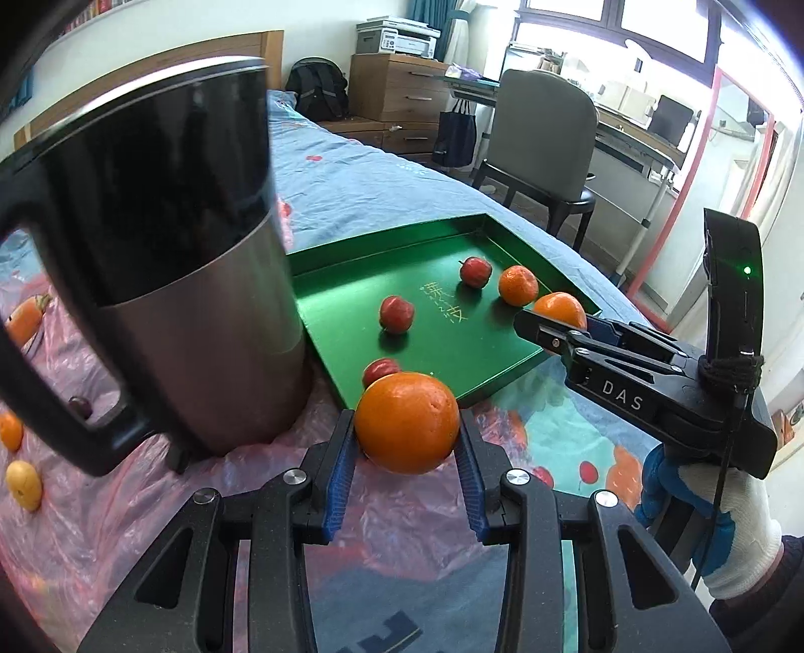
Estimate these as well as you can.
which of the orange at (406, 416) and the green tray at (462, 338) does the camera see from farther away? I'd go with the green tray.
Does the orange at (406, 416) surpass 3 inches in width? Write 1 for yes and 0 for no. 0
